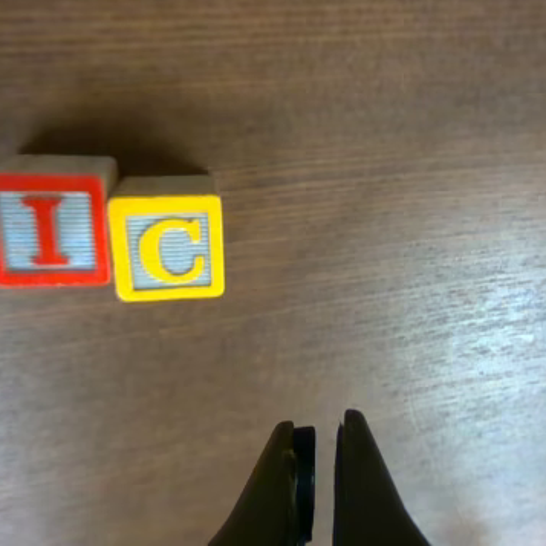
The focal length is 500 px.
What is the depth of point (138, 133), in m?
0.15
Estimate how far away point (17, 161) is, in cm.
13.8
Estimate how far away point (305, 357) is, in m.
0.20
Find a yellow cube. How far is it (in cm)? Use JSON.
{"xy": [164, 208], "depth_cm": 13.3}
